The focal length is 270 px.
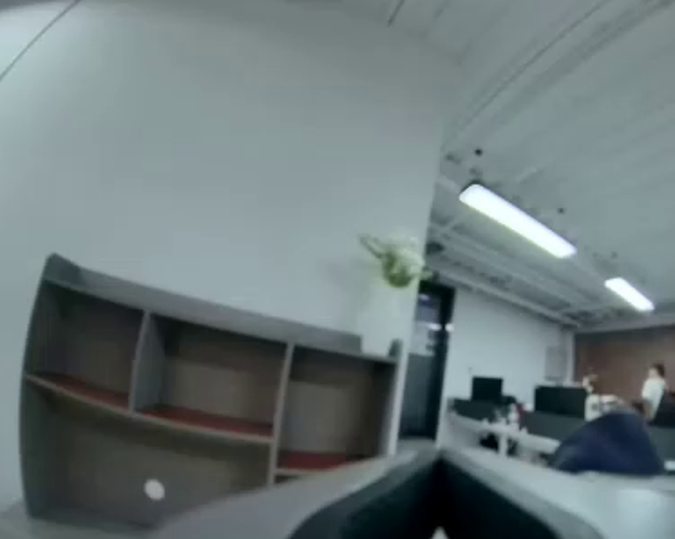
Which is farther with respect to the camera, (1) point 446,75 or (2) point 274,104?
(1) point 446,75

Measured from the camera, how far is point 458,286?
3794 mm

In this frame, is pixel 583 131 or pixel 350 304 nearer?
pixel 350 304

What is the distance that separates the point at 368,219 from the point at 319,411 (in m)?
0.562

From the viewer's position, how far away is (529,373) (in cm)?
358.3

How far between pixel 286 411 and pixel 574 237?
3035 millimetres

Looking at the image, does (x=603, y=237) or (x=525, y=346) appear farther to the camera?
(x=525, y=346)

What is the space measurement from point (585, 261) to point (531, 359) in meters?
2.328

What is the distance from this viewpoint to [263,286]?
28.33 inches

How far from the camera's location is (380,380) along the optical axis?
2.177 feet

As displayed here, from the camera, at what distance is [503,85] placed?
119.2cm

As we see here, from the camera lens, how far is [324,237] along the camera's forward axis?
79.2 centimetres

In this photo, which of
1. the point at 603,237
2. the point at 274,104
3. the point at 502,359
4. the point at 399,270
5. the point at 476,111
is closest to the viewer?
the point at 399,270

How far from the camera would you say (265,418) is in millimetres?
620

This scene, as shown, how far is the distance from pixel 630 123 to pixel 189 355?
233.0 cm

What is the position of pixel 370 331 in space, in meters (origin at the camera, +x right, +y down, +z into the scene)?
(0.071, 0.144, 0.623)

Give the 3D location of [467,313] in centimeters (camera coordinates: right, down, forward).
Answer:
(191.3, 63.9, 369.9)

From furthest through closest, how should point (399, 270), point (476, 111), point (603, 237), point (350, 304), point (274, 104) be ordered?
point (603, 237)
point (476, 111)
point (274, 104)
point (350, 304)
point (399, 270)

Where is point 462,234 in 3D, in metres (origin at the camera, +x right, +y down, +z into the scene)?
(1.290, -0.412, 2.700)

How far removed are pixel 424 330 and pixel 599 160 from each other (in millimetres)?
2899

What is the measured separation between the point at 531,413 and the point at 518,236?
6.130 ft

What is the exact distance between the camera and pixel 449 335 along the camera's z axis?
139.48 inches

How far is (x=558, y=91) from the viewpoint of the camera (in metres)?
1.097
